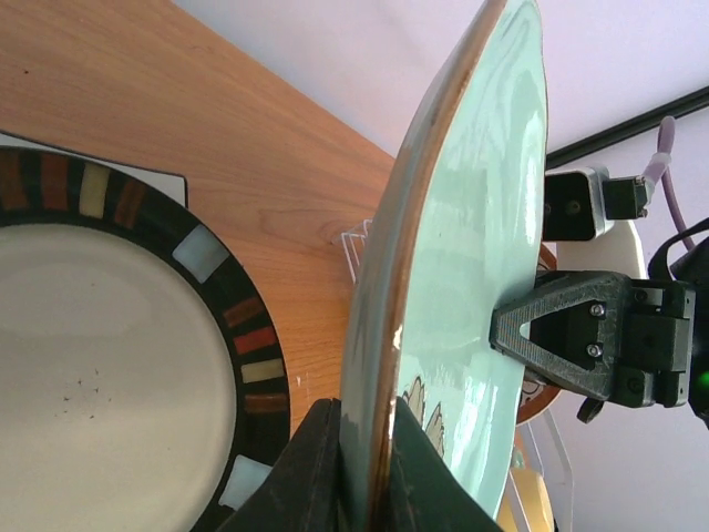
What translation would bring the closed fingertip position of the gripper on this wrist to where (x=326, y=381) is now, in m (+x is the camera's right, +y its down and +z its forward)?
(-0.023, 0.064, 0.281)

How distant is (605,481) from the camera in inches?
33.83

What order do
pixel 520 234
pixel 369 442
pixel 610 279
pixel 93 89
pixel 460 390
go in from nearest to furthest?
pixel 369 442
pixel 460 390
pixel 520 234
pixel 610 279
pixel 93 89

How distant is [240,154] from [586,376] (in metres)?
0.31

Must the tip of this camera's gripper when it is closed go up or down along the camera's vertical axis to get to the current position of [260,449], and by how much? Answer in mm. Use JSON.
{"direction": "down", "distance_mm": 71}

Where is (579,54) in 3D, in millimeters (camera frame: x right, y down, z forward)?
(311, -288, 582)

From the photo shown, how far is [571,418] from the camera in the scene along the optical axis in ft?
2.98

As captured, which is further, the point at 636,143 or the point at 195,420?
the point at 636,143

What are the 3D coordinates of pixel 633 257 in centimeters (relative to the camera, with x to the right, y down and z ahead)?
(17.1, -0.6, 26.1)

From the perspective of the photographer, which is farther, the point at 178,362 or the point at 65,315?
the point at 178,362

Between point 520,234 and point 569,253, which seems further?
point 569,253

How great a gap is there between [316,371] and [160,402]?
0.17 m

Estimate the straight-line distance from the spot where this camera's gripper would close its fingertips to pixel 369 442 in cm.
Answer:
2.7

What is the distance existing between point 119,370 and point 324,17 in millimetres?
399

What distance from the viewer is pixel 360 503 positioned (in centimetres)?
6.8

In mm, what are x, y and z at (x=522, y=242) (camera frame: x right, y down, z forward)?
(83, -12, 209)

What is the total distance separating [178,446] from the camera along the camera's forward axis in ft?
0.73

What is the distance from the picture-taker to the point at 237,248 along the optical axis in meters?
0.34

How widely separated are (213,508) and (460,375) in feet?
0.48

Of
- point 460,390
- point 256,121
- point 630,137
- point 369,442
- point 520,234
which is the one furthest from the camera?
point 630,137

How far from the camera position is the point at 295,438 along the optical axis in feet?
0.24

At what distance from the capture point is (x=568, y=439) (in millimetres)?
903

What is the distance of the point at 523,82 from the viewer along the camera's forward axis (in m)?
0.15

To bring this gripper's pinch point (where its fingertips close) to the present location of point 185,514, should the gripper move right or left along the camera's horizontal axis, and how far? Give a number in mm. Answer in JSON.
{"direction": "left", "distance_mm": 83}

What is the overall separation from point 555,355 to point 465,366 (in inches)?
2.53

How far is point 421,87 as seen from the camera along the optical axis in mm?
583

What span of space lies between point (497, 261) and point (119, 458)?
195 millimetres
